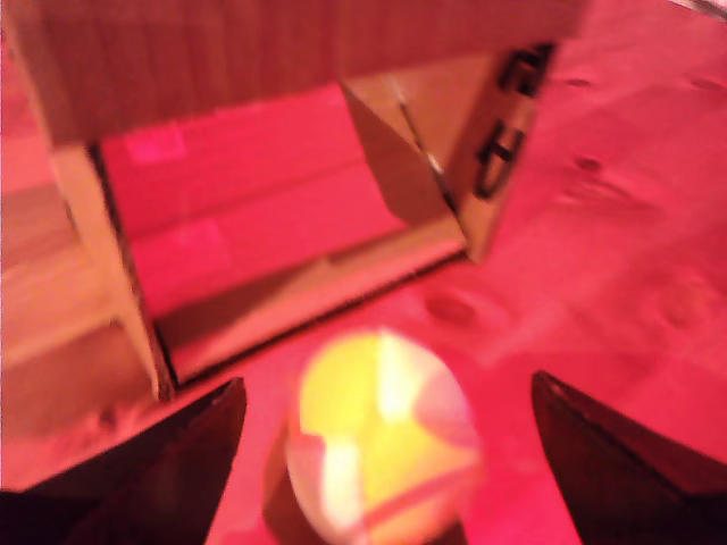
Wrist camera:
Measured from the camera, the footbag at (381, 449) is 12.2 centimeters away.
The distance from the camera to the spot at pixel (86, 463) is 8.7 centimeters.
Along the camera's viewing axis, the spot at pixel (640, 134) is 33.4 centimeters out.
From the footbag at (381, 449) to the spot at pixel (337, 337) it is 8.2 centimeters.
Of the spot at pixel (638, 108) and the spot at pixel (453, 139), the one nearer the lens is the spot at pixel (453, 139).
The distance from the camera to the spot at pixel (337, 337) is 20.2 centimeters.
